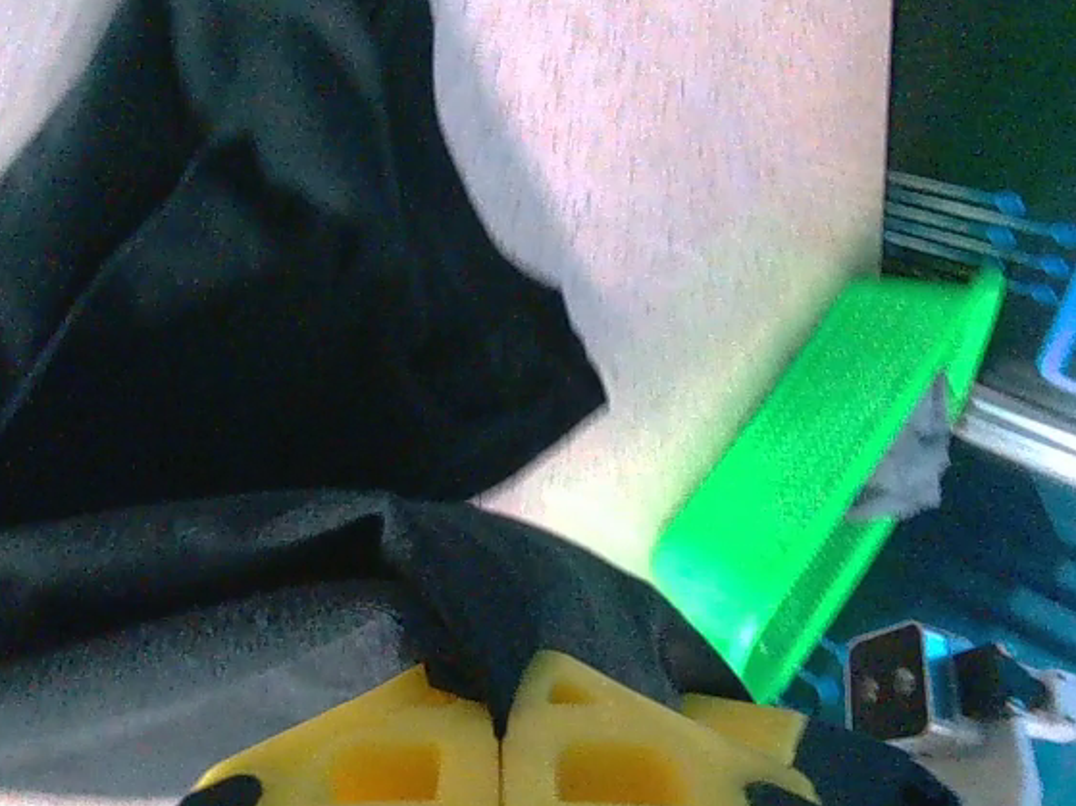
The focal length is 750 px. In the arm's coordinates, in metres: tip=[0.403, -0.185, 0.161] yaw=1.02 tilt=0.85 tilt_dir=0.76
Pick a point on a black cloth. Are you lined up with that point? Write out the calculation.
Black cloth: at (231, 283)
Going straight down, the gripper lands at: (45, 318)
Offset right in the image ≈ 0.045 m
Offset up in the image ≈ -0.008 m, after correcting for the viewing angle (in raw pixels, the point is above the landing spot)
Image right, in the arm's axes = (cos(yaw), sin(yaw)) = (cos(1.02), sin(1.02)) = (0.523, 0.852)
Image up, in the arm's axes = (-sin(yaw), cos(yaw)) = (-0.852, 0.523)
Move = offset right · image right + offset up · image up = 0.045 · (0.523, 0.852) + (-0.008) · (-0.852, 0.523) = (0.030, 0.034) m
Target = tip + move = (0.403, -0.185) + (0.030, 0.034) = (0.433, -0.151) m
Distance to move = √(0.030² + 0.034²) = 0.045 m
Lined up (within 0.02 m)? 0.045 ≥ 0.02, so no
